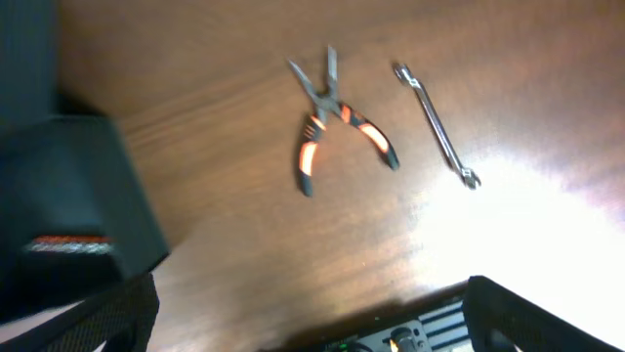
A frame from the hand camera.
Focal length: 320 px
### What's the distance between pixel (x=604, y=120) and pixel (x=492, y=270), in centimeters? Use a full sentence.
Pixel (x=604, y=120) and pixel (x=492, y=270) sit about 21.5cm from each other.

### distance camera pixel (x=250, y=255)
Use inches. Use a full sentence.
Pixel (x=250, y=255) is at a depth of 15.8in.

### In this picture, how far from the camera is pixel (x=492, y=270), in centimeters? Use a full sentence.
Pixel (x=492, y=270) appears at a camera distance of 39.6cm.

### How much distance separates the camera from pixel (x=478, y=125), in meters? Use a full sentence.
Looking through the camera, pixel (x=478, y=125) is about 0.366m away.

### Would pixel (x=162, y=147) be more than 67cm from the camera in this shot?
No.

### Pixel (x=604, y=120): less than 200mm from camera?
No.

